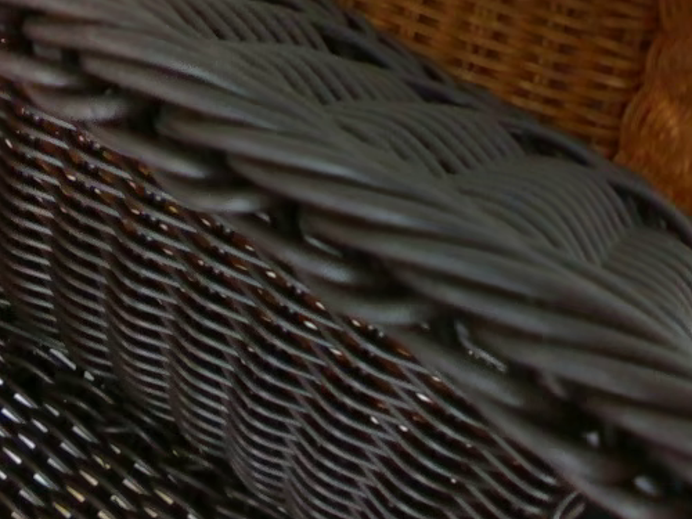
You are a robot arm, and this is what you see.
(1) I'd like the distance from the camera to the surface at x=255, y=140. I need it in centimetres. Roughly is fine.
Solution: 11 cm
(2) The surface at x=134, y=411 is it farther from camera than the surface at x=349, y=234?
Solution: yes
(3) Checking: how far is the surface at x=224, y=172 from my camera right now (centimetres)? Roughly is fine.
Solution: 12 cm
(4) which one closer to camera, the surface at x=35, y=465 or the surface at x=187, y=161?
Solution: the surface at x=187, y=161
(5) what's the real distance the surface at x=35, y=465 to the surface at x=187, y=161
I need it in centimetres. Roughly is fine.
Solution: 20 cm
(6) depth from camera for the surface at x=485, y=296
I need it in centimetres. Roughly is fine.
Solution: 10 cm
